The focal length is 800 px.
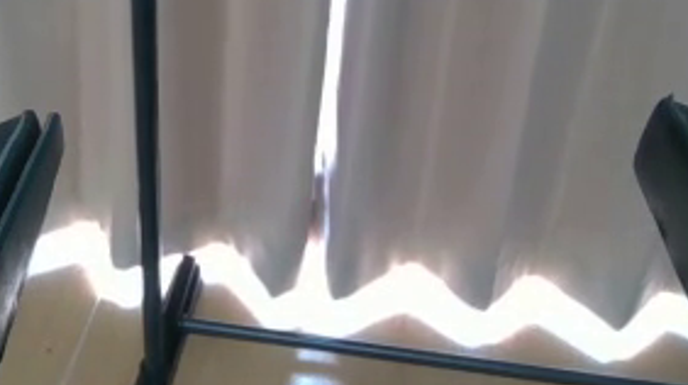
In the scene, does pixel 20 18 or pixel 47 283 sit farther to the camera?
pixel 47 283

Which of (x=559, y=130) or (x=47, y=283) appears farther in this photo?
(x=47, y=283)

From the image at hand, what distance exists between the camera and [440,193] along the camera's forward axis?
0.99 meters

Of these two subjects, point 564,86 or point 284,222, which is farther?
point 284,222

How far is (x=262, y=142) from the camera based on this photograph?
38.05 inches

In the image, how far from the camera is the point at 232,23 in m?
0.91

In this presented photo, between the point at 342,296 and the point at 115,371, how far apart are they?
30.3cm

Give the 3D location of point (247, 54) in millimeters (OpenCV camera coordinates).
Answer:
(-112, -160, 916)

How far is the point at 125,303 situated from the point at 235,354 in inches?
6.54

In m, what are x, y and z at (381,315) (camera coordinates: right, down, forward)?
(0.047, 0.160, 1.065)

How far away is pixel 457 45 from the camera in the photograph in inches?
34.34

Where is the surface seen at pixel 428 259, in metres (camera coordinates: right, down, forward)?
(0.106, 0.085, 1.059)

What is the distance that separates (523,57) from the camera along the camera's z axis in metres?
0.85

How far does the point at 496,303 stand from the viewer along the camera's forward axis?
1072 mm

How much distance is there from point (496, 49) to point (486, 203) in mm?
200

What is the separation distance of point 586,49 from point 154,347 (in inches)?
22.60

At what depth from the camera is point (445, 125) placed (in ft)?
3.07

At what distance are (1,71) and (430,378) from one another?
63.3 cm

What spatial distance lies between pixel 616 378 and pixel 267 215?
47.7 centimetres

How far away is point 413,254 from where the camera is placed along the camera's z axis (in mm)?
1060

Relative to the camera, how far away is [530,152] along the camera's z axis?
36.61 inches
